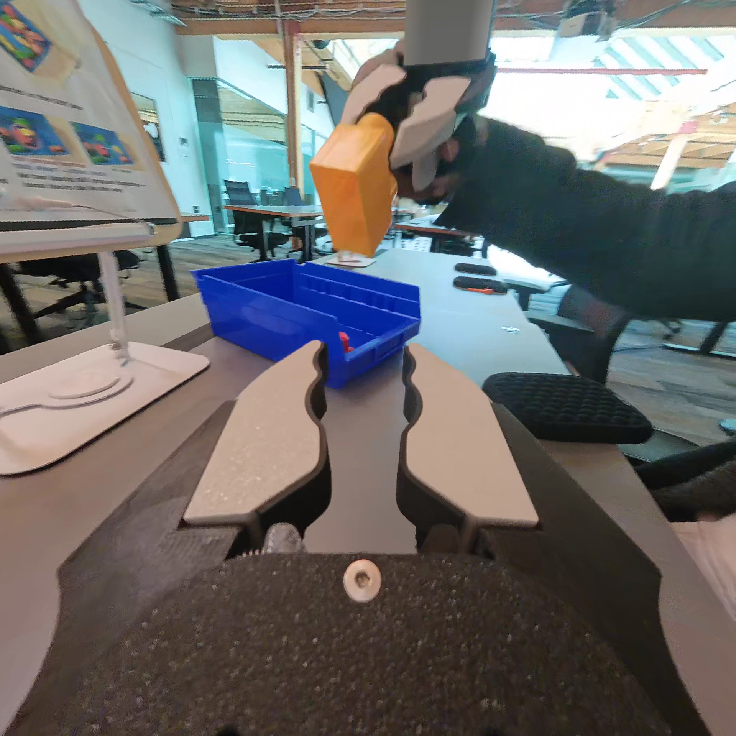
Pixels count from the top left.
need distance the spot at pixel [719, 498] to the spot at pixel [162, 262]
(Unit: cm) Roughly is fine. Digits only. 276
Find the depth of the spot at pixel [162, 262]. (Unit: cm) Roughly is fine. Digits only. 220
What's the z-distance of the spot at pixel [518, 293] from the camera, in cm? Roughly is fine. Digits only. 134
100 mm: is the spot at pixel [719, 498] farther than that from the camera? yes
